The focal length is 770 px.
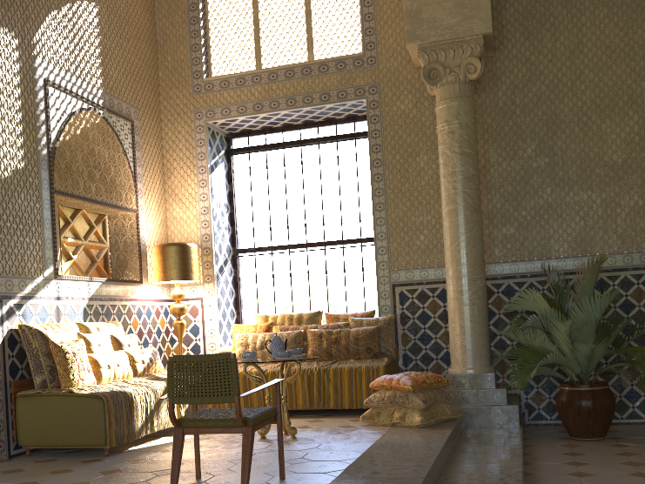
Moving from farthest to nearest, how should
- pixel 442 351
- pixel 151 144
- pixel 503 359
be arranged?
pixel 151 144 → pixel 442 351 → pixel 503 359

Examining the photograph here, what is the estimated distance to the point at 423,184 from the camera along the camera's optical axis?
41.0 feet

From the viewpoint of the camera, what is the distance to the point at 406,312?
12.4 m

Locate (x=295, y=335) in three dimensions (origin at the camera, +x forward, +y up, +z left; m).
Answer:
(12.08, -1.48, 0.42)

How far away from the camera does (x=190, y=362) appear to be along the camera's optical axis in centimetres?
637

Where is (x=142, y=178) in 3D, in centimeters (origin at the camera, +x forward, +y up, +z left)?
(1280, 105, 299)

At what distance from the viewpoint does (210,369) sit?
6.31 metres

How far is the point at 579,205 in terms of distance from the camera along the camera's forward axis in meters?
11.9

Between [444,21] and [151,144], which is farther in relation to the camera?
[151,144]

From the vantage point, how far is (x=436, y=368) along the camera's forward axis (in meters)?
12.2

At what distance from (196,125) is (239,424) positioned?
26.9ft

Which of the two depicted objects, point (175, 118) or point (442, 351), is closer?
point (442, 351)

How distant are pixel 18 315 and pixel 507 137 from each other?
763cm

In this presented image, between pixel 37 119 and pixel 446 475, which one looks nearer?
pixel 446 475

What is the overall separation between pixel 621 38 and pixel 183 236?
7.54 metres

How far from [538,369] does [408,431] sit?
2.12 m

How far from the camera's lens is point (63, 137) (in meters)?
10.6

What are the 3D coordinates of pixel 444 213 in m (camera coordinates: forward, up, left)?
(11.58, 0.40, -1.79)

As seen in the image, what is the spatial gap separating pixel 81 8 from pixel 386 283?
20.4 feet

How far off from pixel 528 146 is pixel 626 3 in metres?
2.42

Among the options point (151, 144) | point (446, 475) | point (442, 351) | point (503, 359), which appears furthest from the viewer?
point (151, 144)

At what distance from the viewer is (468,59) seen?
1147cm

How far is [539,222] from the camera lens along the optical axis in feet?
39.4
